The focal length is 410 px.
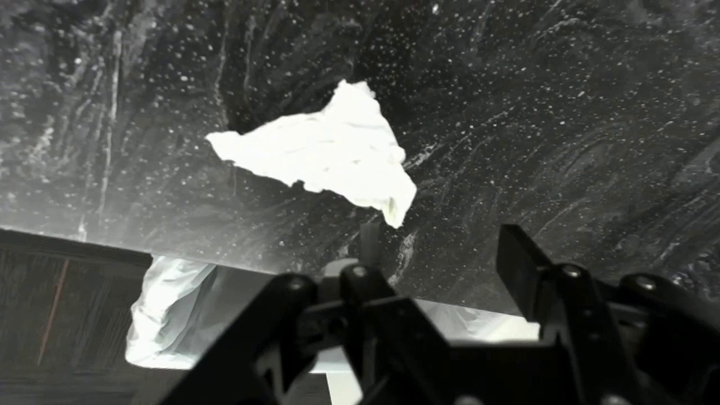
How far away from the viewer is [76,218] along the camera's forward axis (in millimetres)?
218

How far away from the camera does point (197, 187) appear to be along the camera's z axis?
8.84 inches

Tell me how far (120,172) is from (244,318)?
14.7cm

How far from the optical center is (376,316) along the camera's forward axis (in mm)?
96

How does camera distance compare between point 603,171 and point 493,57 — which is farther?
point 603,171

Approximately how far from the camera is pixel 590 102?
254 millimetres

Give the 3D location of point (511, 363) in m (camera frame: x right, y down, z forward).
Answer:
(0.032, 0.035, 0.090)

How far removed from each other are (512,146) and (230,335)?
0.719 ft

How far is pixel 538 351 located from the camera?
3.69 inches

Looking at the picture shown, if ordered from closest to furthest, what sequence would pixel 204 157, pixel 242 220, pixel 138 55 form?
pixel 138 55 → pixel 204 157 → pixel 242 220

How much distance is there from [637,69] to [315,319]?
248 mm

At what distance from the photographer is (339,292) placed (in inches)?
4.83

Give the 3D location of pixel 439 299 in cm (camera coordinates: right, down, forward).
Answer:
(6.7, 8.3, 36.0)

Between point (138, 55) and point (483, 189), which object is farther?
point (483, 189)

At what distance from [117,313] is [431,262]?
1.195 meters

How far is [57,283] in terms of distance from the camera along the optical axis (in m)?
1.069

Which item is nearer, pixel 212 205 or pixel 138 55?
pixel 138 55

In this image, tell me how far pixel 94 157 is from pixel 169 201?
41 millimetres

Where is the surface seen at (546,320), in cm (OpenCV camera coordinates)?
(5.5, 3.5, 12.4)

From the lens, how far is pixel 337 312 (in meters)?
0.116

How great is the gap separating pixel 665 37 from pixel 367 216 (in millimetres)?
202

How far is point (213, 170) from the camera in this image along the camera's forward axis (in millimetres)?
220

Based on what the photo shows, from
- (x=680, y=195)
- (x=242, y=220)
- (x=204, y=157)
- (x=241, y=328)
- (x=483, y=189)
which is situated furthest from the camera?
(x=680, y=195)
